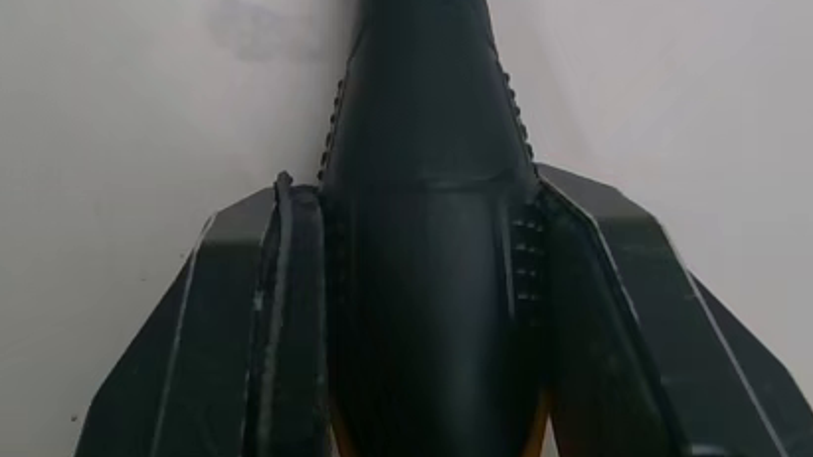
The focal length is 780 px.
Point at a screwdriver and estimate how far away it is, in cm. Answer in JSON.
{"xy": [430, 175], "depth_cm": 7.9}
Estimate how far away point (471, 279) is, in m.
0.076
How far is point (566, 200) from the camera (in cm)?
8.0
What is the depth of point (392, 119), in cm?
8.4
